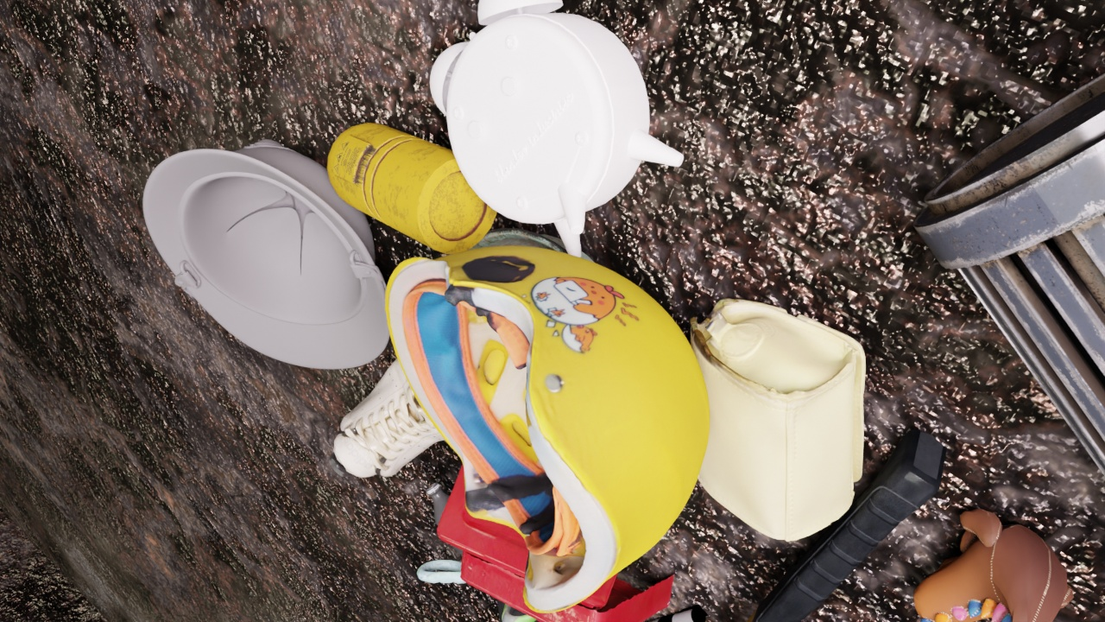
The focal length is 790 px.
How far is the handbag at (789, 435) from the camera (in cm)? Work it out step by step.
Edges: (778, 308), (778, 540)
Actual span: about 14.6 cm
Span in the image = 540 - 308 = 232 px
Depth = focal length * actual span / span in the image = 790 * 14.6 / 232 = 49.7 cm
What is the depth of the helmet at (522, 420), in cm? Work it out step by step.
Edges: (411, 258), (577, 605)
Actual span: about 24.3 cm
Span in the image = sqrt((577 - 411)^2 + (605 - 258)^2) = 385 px
Depth = focal length * actual span / span in the image = 790 * 24.3 / 385 = 49.9 cm
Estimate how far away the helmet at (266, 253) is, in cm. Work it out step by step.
Edges: (177, 154), (379, 356)
Actual span: about 25.3 cm
Span in the image = sqrt((379 - 177)^2 + (356 - 154)^2) = 286 px
Depth = focal length * actual span / span in the image = 790 * 25.3 / 286 = 69.9 cm
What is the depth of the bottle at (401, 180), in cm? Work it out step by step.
Edges: (332, 144), (491, 227)
Actual span: about 13.6 cm
Span in the image = sqrt((491 - 332)^2 + (227 - 144)^2) = 179 px
Depth = focal length * actual span / span in the image = 790 * 13.6 / 179 = 60.0 cm
